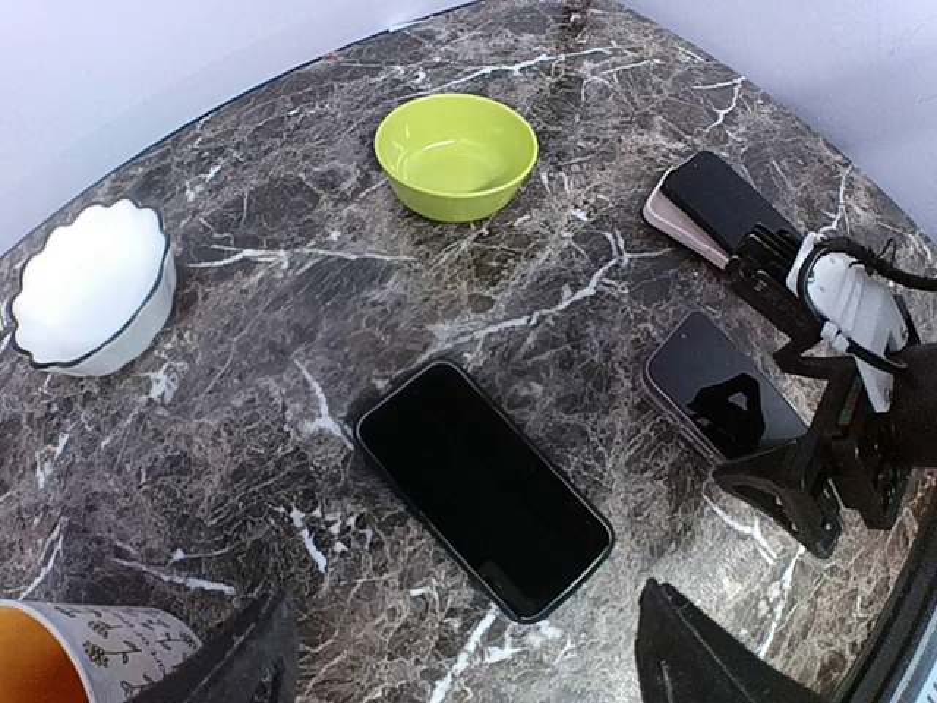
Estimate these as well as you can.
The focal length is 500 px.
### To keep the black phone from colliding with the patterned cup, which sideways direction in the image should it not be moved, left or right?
left

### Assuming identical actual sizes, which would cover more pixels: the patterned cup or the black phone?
the patterned cup

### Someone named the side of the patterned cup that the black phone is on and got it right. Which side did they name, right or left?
right

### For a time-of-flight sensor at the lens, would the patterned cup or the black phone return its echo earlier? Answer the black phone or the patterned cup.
the patterned cup

